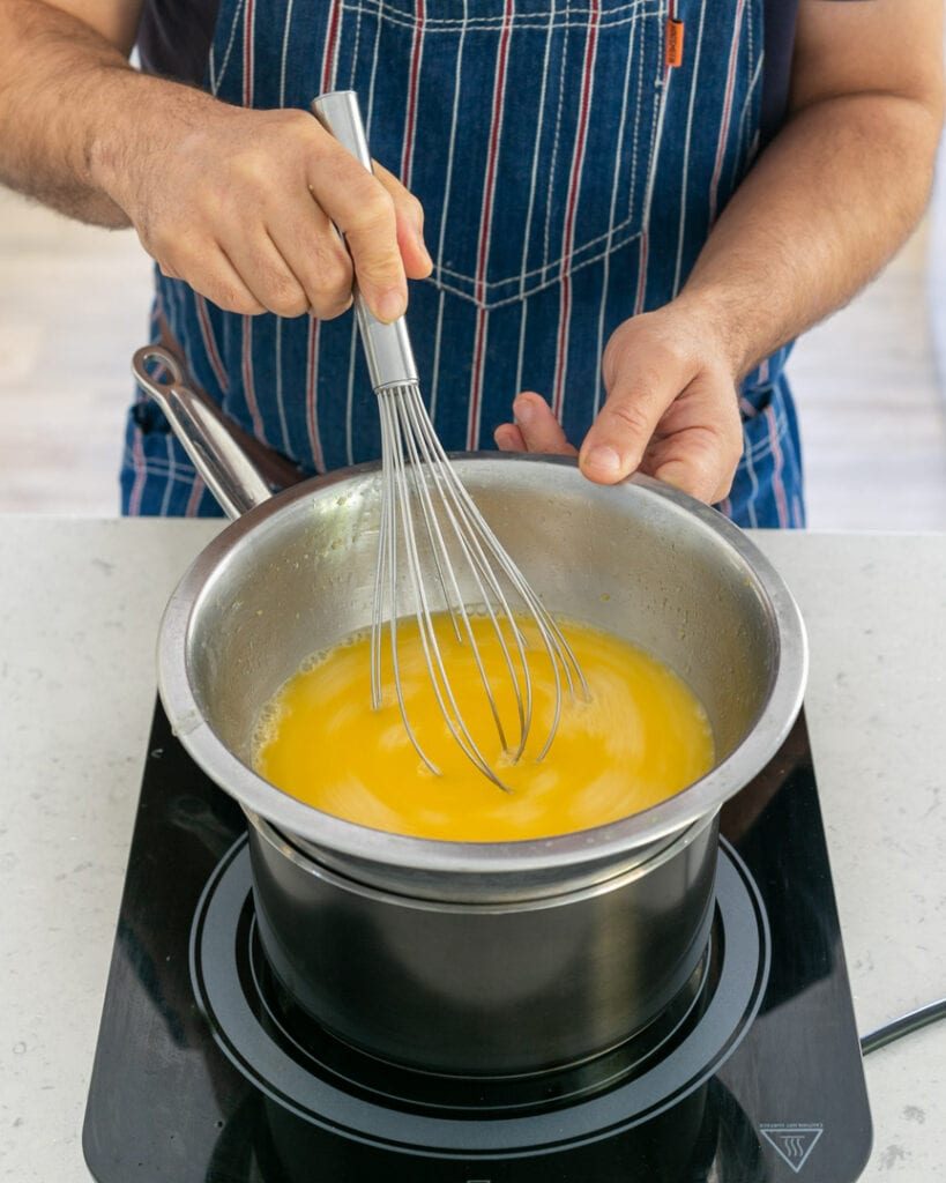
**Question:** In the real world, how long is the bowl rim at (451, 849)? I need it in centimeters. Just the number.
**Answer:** 20.8

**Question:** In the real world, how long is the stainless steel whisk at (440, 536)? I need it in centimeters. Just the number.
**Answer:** 28.6

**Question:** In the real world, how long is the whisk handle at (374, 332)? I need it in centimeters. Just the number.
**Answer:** 11.5

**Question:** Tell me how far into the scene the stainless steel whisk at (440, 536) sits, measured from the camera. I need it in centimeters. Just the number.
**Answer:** 90.0

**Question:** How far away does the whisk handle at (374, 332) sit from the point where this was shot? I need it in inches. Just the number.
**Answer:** 33.7

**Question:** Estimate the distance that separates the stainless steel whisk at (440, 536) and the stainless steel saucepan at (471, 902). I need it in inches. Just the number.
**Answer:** 7.8

